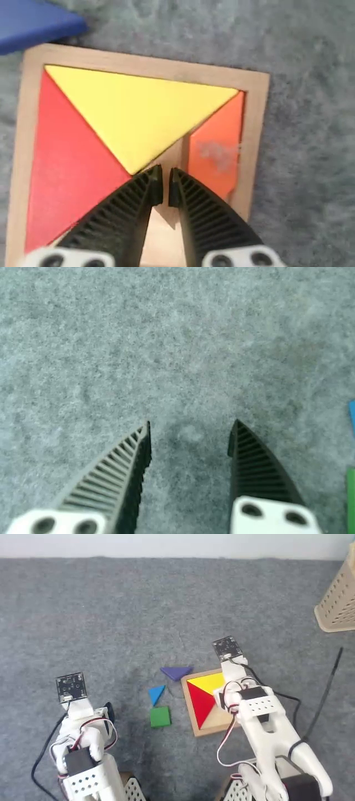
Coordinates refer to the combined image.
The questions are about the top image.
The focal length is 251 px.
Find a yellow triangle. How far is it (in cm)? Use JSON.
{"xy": [136, 111], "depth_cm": 12.8}
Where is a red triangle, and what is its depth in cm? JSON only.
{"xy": [67, 167], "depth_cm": 12.7}
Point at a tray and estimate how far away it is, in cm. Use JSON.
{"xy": [166, 66], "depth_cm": 12.8}
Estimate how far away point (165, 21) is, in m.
0.132
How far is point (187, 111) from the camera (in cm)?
12.9
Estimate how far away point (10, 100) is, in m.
0.132
